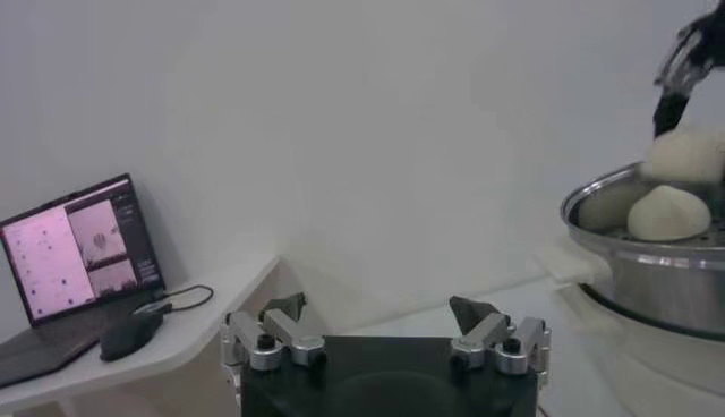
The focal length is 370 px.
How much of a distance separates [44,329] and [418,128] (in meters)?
0.843

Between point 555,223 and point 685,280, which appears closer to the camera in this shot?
point 685,280

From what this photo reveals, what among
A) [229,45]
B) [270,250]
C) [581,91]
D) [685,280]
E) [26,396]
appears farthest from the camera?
[270,250]

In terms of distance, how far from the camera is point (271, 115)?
70.2 cm

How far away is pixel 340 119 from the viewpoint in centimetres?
68.9

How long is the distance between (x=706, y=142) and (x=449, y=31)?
431 mm

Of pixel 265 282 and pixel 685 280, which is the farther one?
pixel 265 282

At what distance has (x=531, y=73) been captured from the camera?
634mm

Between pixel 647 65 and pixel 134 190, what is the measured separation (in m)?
0.952

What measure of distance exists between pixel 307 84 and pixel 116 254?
517mm

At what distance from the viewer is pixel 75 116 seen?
746mm

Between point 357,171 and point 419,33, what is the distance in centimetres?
26.4

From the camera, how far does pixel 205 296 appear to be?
627 millimetres

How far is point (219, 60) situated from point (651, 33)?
0.742 metres

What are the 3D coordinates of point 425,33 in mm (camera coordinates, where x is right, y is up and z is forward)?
(105, 304, 639)

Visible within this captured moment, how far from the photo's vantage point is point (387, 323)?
29.41 inches

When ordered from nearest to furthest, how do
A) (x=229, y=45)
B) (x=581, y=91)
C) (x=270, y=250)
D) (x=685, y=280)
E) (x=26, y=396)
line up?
(x=685, y=280)
(x=26, y=396)
(x=581, y=91)
(x=229, y=45)
(x=270, y=250)

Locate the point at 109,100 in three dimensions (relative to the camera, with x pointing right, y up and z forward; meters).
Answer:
(-0.505, 0.217, 0.731)

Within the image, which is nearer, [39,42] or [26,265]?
[39,42]

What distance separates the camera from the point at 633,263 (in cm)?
29.4

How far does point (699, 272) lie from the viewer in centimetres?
25.6

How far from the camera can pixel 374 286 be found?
75.2cm

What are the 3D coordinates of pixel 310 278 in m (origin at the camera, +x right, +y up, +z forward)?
(-0.110, -0.139, 0.765)
